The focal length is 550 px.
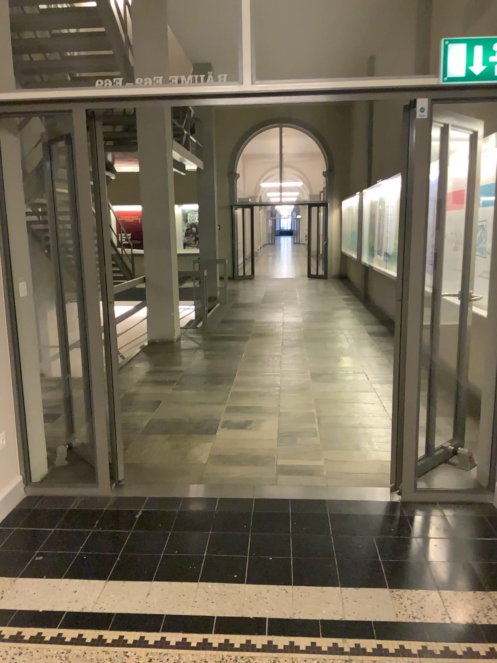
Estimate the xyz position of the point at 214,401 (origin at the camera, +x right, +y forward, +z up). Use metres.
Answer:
(-0.28, 4.80, -0.67)

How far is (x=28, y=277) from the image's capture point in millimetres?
3219

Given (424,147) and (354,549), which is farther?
(424,147)

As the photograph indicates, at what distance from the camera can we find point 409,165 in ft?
9.07

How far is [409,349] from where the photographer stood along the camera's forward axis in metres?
2.92

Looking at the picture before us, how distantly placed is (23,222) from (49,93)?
0.74 meters

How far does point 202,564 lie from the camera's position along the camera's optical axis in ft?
8.15

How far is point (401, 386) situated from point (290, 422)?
4.83 ft

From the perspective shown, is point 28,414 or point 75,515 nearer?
point 75,515

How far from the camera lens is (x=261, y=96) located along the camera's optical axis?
2.73 metres

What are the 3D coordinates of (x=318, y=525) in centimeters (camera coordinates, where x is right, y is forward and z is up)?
(36, 279, -102)

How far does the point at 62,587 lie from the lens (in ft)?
7.59

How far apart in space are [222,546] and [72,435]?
1.64 metres

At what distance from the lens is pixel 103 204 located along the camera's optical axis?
3.06m

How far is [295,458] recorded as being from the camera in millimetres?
3625

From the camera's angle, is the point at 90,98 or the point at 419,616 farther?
the point at 90,98

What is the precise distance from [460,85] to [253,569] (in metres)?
2.43

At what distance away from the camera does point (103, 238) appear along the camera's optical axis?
3.09 meters

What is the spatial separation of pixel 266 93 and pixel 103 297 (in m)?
1.40

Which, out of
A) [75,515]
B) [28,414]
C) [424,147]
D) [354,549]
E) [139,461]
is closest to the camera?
[354,549]

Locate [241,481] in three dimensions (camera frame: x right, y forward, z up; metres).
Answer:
(-0.04, 3.31, -0.95)

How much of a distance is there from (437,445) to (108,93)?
9.48 ft

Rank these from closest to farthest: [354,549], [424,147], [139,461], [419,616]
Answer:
[419,616], [354,549], [424,147], [139,461]
